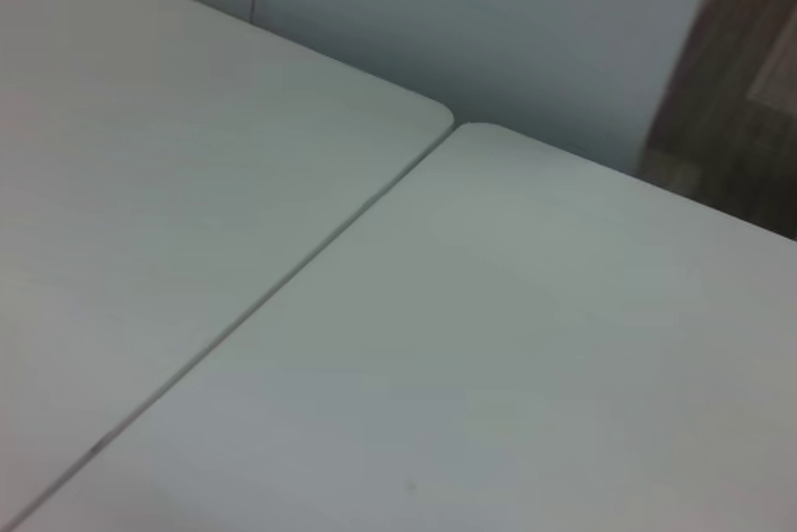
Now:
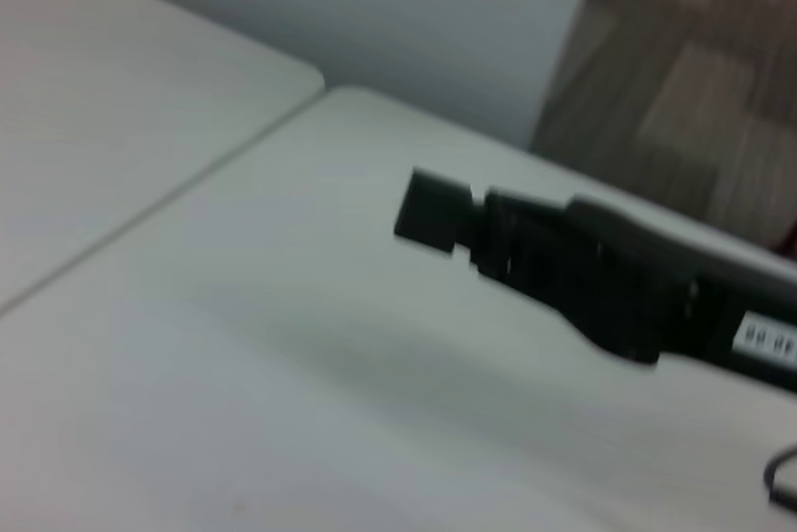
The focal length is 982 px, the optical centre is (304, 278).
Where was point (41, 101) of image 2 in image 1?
[224, 158]
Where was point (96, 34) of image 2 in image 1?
[258, 89]
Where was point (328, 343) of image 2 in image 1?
[472, 366]
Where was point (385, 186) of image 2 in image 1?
[511, 220]
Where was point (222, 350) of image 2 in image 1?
[389, 374]
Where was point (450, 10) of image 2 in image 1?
[564, 55]
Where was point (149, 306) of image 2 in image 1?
[330, 339]
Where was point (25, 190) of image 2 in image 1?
[223, 241]
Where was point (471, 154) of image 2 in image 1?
[584, 183]
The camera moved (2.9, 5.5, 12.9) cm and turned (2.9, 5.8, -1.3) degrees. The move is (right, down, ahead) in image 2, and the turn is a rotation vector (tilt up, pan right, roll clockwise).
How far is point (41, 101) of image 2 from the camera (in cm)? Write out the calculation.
Match in image 1: (224, 158)
Lens distortion: small
Without the rotation = (224, 158) rotated by (-2.9, -5.8, 1.3) degrees = (126, 204)
Parallax in y = 204 − 101 = 103 px
Pixels from centre = 204 − 278 = -74 px
Depth = (focal length × move down − pixels from centre × move ahead) / parallax = (982 × 5.5 − (-74) × 12.9) / 103 = (5401 − (-954.6)) / 103 = 6355.6 / 103 = 61.7 cm
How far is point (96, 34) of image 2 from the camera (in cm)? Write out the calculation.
Match in image 1: (258, 89)
Lens distortion: small
Without the rotation = (258, 89) rotated by (-2.9, -5.8, 1.3) degrees = (162, 136)
Parallax in y = 136 − 34 = 102 px
Pixels from centre = 136 − 278 = -142 px
Depth = (focal length × move down − pixels from centre × move ahead) / parallax = (982 × 5.5 − (-142) × 12.9) / 102 = (5401 − (-1831.8)) / 102 = 7232.8 / 102 = 70.9 cm
